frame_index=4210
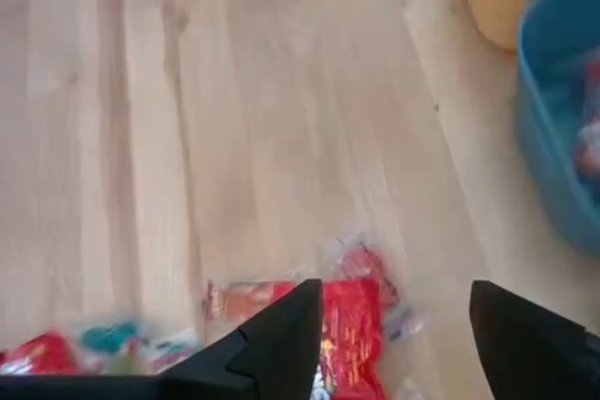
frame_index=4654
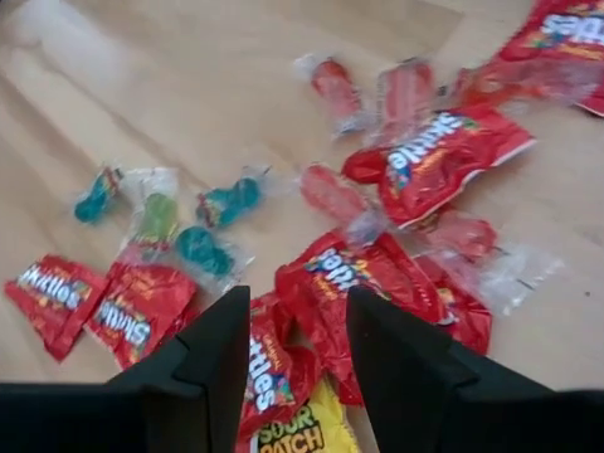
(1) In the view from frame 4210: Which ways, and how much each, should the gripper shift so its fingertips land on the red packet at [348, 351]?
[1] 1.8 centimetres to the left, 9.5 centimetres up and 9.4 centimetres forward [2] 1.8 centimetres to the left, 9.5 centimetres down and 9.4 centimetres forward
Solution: [2]
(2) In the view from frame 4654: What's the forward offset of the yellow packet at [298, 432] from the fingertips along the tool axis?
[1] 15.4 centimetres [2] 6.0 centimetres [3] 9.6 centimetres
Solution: [2]
